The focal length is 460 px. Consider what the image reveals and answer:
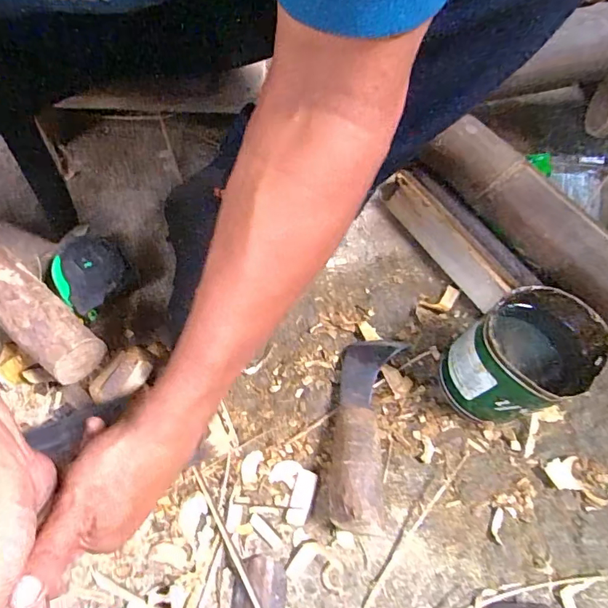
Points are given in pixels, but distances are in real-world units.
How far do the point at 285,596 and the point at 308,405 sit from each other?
0.172 metres

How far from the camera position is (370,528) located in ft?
1.270

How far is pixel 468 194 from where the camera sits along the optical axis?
56.4cm

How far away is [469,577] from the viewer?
420mm

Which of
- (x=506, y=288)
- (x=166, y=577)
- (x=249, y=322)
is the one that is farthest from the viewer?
(x=506, y=288)

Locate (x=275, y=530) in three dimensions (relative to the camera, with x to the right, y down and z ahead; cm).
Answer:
(-2.7, 21.0, 41.8)

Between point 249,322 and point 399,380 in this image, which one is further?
point 399,380

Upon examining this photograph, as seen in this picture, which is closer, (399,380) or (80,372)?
(80,372)

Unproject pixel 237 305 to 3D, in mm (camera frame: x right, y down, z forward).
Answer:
(-40, 1, 271)

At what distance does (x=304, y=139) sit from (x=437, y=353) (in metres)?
0.330

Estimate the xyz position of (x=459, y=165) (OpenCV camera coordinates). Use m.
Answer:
(0.180, -0.162, 0.562)

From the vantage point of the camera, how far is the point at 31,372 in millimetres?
435

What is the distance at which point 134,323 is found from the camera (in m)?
0.488

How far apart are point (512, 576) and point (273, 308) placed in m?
0.349

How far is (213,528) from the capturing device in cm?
41.0

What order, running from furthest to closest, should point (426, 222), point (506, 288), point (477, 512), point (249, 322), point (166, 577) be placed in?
1. point (426, 222)
2. point (506, 288)
3. point (477, 512)
4. point (166, 577)
5. point (249, 322)

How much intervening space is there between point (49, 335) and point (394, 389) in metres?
0.341

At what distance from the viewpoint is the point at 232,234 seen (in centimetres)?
28.2

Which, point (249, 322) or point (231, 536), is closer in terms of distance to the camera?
point (249, 322)

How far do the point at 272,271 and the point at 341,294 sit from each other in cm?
26.6

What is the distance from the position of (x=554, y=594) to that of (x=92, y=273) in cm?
53.2

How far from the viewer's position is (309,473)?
43.6 cm

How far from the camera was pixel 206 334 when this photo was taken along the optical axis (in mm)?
278
